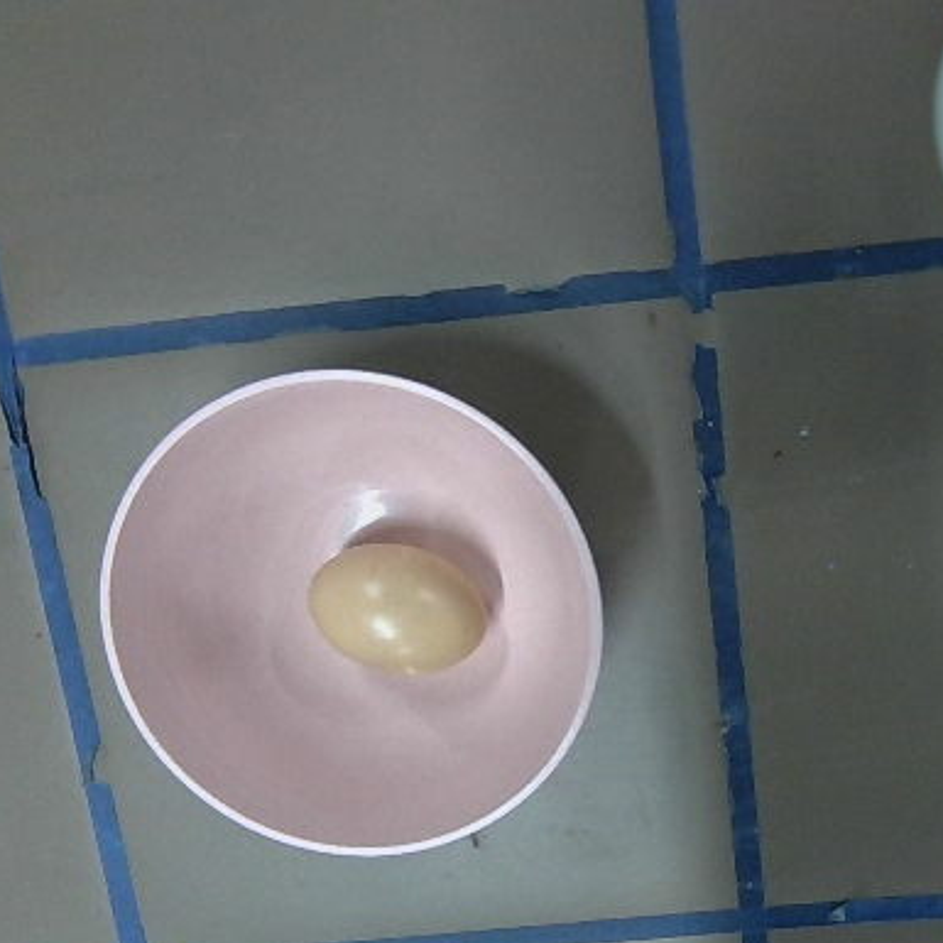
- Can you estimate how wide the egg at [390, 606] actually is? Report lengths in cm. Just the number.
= 5.8
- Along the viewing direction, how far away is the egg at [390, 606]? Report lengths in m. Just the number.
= 0.370
